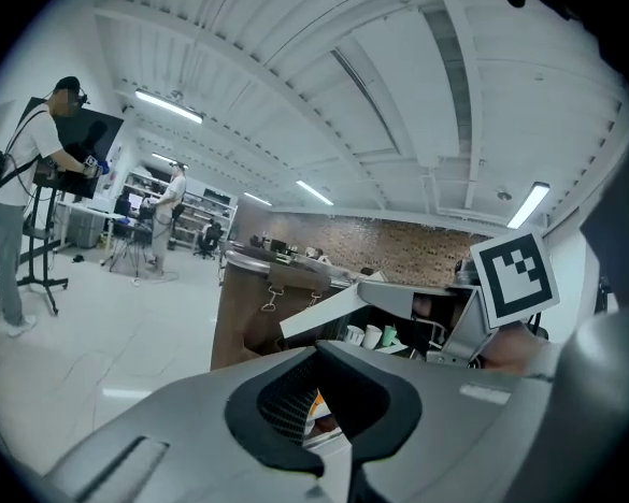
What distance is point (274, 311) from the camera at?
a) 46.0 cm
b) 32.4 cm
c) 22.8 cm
b) 32.4 cm
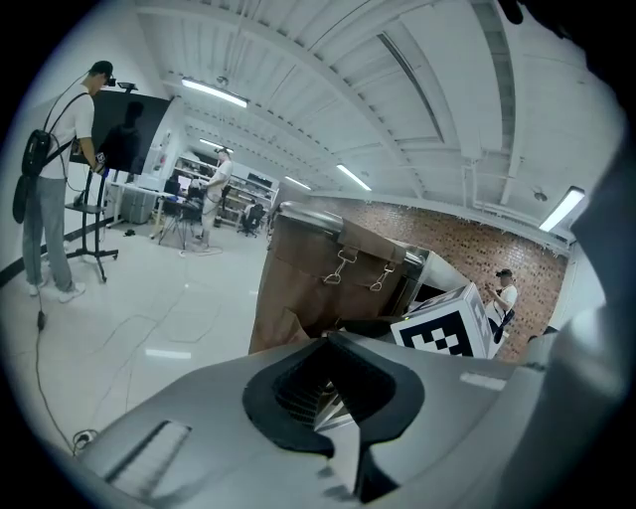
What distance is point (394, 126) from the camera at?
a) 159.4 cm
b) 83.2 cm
a) 159.4 cm
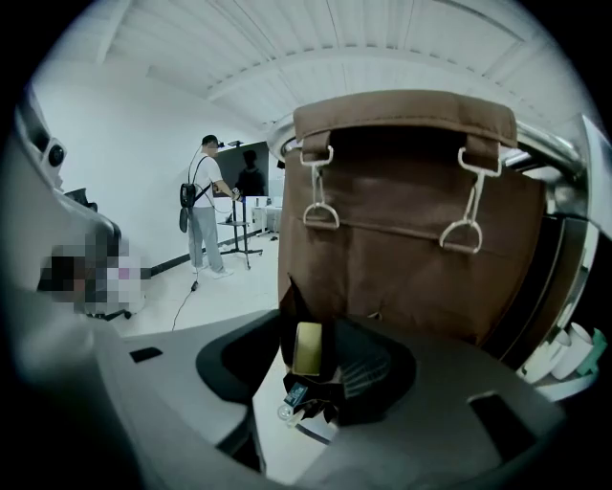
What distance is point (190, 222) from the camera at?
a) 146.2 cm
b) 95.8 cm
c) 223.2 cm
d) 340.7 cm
a) 146.2 cm
